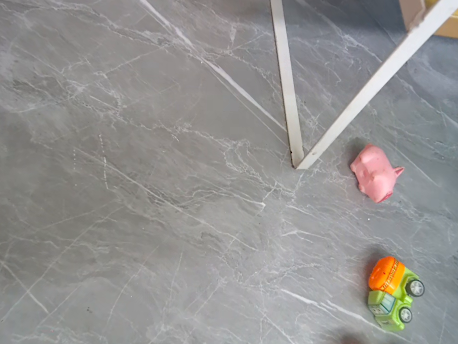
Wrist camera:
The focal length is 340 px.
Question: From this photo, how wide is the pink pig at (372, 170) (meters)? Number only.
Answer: 0.039

